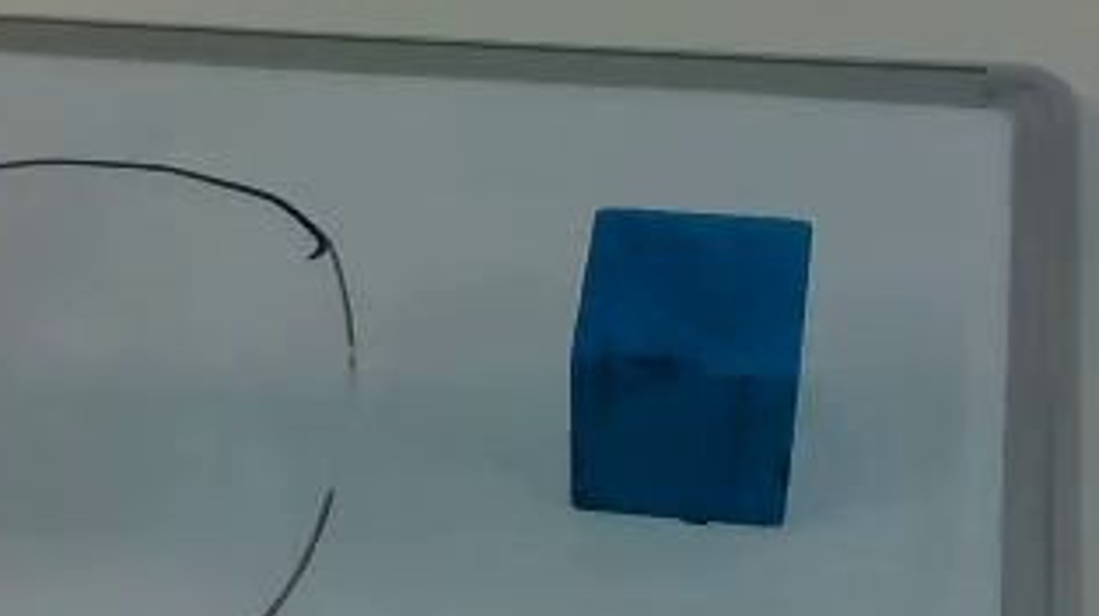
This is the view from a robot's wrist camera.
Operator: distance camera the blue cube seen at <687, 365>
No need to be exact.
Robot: 0.44 m.
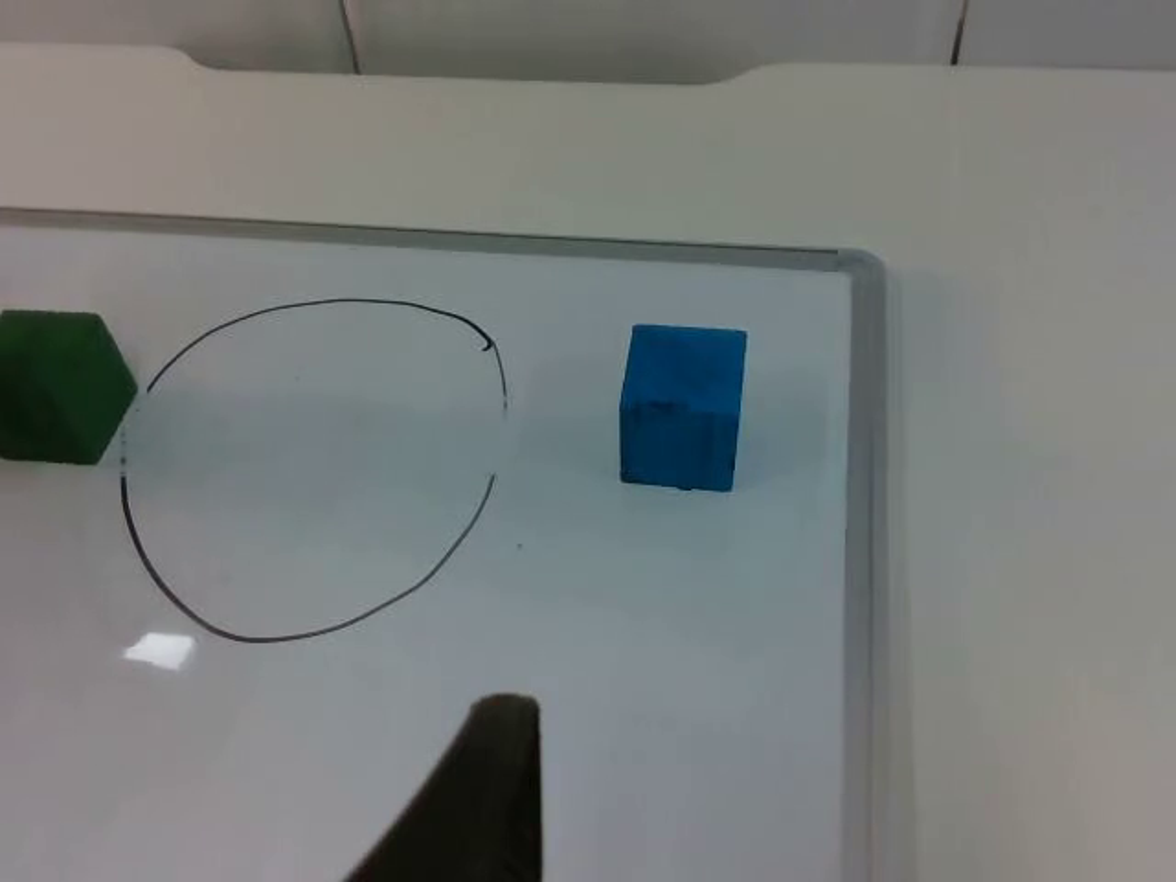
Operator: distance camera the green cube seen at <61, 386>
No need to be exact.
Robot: 0.49 m.
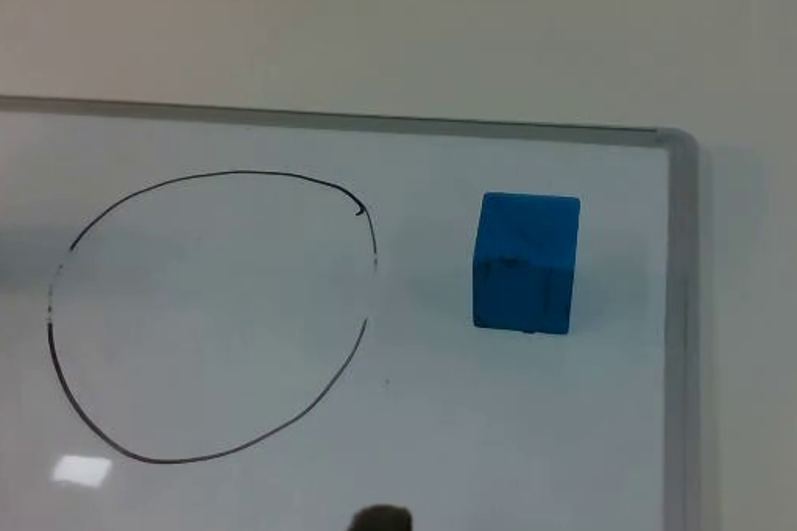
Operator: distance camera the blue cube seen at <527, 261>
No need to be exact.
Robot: 0.44 m.
